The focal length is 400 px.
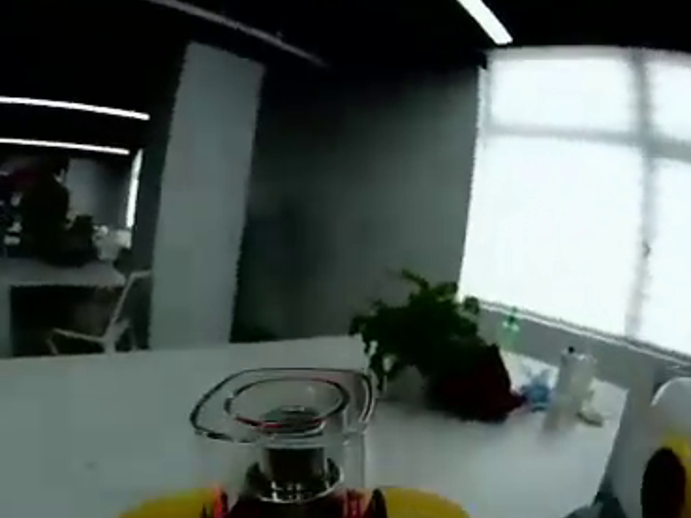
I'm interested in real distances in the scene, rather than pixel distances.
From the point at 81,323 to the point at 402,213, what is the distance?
2.59m

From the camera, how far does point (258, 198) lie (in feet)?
13.11

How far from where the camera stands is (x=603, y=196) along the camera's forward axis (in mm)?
2011

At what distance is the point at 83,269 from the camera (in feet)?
8.16

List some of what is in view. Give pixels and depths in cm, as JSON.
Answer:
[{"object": "potted plant", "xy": [430, 342], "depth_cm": 100.6}, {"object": "long white table", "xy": [38, 440], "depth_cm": 51.0}]

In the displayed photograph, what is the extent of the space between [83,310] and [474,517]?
303.7 centimetres

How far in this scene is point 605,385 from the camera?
148.1 cm

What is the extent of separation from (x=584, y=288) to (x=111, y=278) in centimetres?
302.9

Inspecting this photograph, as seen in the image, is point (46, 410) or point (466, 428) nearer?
point (46, 410)

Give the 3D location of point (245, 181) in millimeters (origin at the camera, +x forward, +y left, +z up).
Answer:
(3143, 802, 648)

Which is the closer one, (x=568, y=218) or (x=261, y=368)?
(x=261, y=368)

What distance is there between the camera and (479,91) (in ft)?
8.33

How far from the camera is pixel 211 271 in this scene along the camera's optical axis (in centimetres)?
303.4

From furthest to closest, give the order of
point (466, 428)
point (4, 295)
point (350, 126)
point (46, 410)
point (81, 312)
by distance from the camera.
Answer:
point (350, 126) > point (81, 312) > point (4, 295) > point (466, 428) > point (46, 410)

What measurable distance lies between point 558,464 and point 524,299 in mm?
1727

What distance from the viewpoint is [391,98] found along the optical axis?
9.915 ft

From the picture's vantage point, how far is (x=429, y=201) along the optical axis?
2.78m

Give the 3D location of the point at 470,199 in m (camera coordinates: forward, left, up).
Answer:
(2.587, -0.845, 0.409)
